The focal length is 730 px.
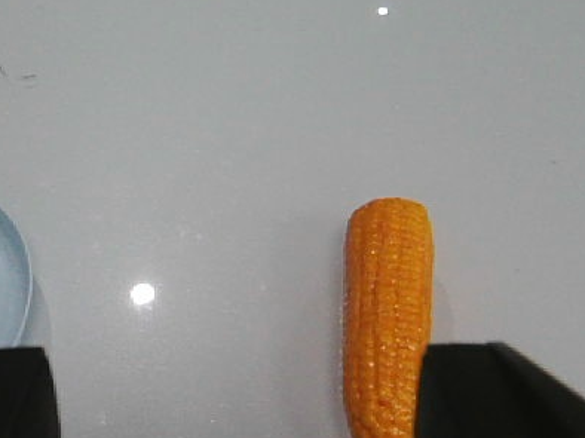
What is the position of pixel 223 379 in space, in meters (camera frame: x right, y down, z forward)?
(-0.035, 0.080, 0.365)

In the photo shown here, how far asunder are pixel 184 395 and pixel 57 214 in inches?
5.55

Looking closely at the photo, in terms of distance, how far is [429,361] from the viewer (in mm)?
110

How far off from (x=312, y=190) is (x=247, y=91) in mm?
96

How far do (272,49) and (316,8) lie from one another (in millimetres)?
56

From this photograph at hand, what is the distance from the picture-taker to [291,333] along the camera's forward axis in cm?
38.1

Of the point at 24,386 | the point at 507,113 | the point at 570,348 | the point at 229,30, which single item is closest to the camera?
the point at 24,386

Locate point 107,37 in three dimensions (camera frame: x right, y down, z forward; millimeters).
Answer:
(-135, -132, 522)

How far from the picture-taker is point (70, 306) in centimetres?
38.8

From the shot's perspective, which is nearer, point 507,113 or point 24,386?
point 24,386

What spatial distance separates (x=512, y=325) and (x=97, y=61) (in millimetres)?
322

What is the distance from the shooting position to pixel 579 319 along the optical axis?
0.389 m

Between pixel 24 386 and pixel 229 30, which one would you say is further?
pixel 229 30

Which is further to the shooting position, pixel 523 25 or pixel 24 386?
pixel 523 25

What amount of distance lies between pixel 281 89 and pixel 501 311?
20.1cm

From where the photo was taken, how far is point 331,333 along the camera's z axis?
0.382m

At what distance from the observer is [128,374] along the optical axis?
365 mm

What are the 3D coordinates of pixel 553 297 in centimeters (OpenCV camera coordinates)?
(13.3, 4.0, 39.7)

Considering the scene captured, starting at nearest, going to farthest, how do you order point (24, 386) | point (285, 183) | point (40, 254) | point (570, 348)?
point (24, 386) < point (570, 348) < point (40, 254) < point (285, 183)

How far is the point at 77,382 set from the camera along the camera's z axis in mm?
362

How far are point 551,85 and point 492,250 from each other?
0.465 feet

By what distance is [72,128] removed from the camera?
46.8 centimetres

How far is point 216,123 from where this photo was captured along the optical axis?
471 millimetres
